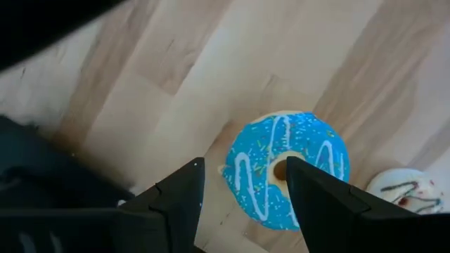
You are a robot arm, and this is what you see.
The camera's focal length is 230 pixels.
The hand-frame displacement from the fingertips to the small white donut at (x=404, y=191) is 11.5 cm right, 4.0 cm down and 3.8 cm forward.
